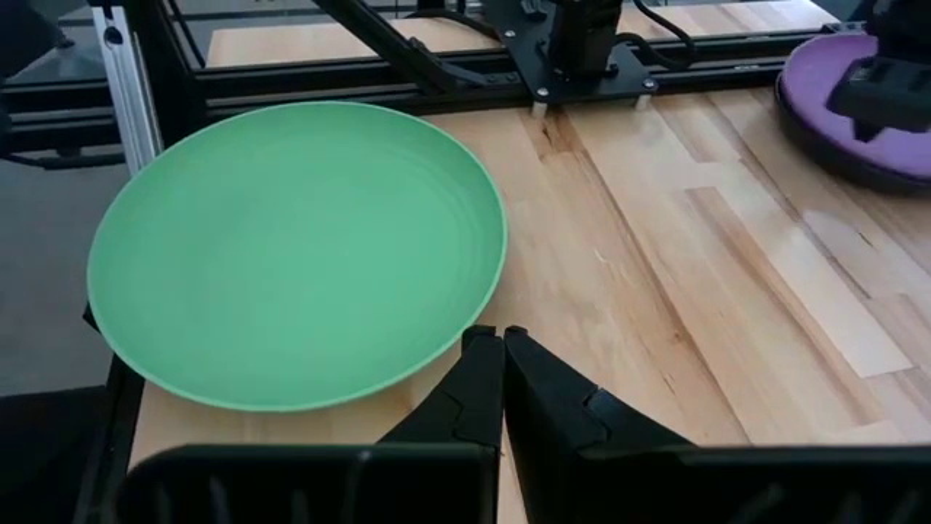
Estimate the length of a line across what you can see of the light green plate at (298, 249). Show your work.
True span: about 25.1 cm
Edges: (98, 323), (497, 190)
Apparent span = sqrt((497 - 98)^2 + (323 - 190)^2) = 421 px
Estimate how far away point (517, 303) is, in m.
0.325
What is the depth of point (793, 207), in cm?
39.4
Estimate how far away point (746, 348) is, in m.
0.310
